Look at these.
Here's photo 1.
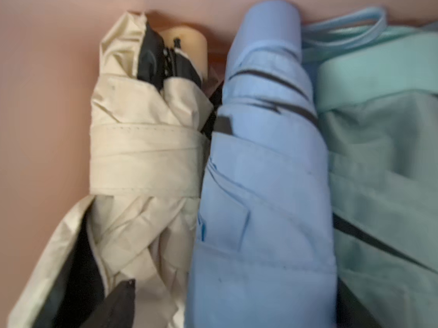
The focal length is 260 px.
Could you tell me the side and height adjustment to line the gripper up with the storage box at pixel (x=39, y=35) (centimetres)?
8.7 to the left, then 7.8 up
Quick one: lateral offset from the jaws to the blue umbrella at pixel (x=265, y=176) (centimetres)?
1.1 to the right
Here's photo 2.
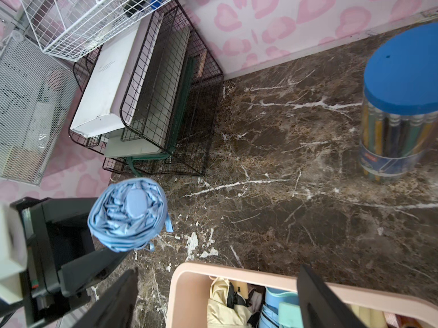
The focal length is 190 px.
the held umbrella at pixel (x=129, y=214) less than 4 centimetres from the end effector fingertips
nope
